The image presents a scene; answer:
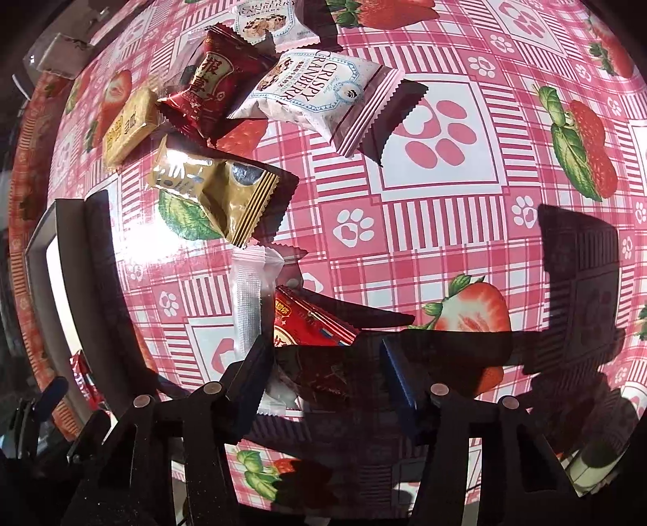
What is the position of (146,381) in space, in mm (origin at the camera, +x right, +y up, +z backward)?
(-168, -102, -176)

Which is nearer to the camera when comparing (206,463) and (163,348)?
(206,463)

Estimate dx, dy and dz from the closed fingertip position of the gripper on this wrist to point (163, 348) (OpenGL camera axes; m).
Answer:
(-0.134, -0.025, -0.038)

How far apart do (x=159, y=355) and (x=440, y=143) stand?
25.0 cm

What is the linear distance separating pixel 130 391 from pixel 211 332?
0.481 feet

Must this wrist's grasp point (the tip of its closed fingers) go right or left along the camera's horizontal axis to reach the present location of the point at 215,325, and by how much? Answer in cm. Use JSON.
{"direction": "left", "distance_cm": 7.6}

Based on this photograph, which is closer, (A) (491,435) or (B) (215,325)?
(A) (491,435)

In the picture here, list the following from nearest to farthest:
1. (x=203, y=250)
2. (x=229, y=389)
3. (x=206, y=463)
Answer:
1. (x=206, y=463)
2. (x=229, y=389)
3. (x=203, y=250)

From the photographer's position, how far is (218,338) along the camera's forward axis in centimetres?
15.8

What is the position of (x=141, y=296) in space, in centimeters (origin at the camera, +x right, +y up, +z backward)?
(-14.9, -1.9, -16.2)

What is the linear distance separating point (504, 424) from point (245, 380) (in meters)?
0.085

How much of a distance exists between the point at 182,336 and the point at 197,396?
115mm

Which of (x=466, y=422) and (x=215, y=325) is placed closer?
(x=466, y=422)

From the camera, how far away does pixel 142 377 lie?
17.6 centimetres

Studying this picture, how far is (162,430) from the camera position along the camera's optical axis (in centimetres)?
5.1

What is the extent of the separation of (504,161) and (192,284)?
20.9cm

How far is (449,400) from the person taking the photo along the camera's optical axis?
6.2 centimetres

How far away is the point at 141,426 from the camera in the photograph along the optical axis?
4.6cm

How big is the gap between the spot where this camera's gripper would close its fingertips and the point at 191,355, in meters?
0.112

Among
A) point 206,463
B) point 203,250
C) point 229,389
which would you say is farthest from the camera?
point 203,250

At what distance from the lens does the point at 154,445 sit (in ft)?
0.141

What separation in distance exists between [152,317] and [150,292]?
0.021 metres

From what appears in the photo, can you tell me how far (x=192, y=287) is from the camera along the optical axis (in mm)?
155

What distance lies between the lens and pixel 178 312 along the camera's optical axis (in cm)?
16.0

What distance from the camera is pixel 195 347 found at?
16.3 cm

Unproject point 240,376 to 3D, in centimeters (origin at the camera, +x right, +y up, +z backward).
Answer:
(-3.1, -3.8, -8.4)

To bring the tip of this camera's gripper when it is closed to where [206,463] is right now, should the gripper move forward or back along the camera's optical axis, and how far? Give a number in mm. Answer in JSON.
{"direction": "back", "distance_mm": 90}
